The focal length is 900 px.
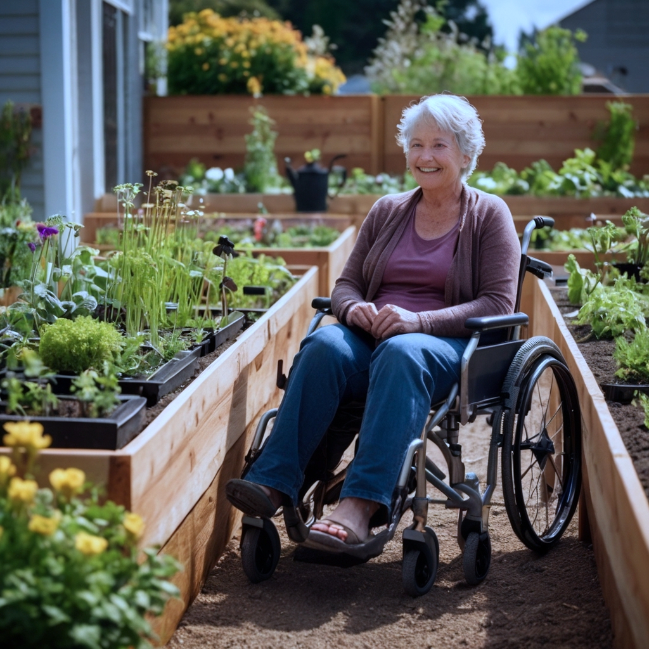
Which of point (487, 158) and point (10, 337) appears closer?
point (10, 337)

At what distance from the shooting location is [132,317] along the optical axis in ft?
9.11

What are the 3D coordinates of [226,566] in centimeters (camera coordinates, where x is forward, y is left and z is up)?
(242, 26, -66)

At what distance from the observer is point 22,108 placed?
18.2ft

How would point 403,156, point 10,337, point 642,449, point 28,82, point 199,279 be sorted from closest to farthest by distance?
point 642,449, point 10,337, point 199,279, point 28,82, point 403,156

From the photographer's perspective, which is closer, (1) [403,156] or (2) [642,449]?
(2) [642,449]

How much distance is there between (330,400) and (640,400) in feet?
2.68

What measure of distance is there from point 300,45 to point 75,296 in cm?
614

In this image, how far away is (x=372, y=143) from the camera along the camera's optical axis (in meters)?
7.78

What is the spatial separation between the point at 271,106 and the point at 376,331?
572cm

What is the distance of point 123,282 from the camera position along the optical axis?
2.75m

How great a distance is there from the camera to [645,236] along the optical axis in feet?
11.7

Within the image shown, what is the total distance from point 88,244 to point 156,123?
3238mm

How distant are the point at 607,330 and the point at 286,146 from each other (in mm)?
5127

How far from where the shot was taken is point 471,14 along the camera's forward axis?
1218 inches

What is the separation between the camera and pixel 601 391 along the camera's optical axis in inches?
94.7

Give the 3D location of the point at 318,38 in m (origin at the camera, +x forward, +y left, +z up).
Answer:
(9.70, 0.07, 3.09)

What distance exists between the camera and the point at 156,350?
7.98ft

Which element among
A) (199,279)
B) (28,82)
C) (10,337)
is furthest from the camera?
(28,82)

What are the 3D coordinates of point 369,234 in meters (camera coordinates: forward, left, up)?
(2.71, -0.14, 0.27)

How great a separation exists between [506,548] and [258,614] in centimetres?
83

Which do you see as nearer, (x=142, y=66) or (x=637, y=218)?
(x=637, y=218)

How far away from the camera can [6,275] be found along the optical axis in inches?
143
